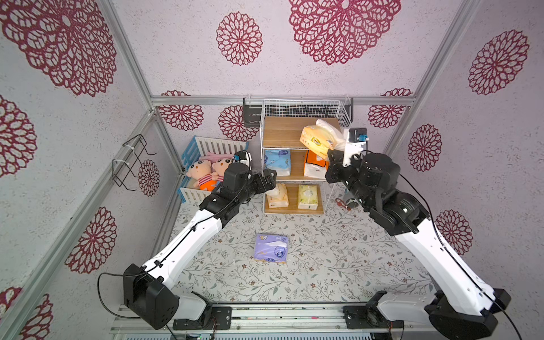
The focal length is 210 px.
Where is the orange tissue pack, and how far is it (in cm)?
(312, 169), 80.7 cm
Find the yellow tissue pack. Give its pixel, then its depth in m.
(322, 137), 0.613 m
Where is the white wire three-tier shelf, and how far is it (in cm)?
(299, 137), 67.8 cm
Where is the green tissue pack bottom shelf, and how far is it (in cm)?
(308, 194), 103.2 cm
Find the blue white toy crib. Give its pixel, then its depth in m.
(208, 145), 1.120 m
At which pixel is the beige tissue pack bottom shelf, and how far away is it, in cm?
(277, 197), 103.1 cm
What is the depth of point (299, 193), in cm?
106.4
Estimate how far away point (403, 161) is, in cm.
108.0
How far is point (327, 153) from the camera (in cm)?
61.6
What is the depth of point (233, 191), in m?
0.56
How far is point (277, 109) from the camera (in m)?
0.83
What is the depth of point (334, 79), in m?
0.90
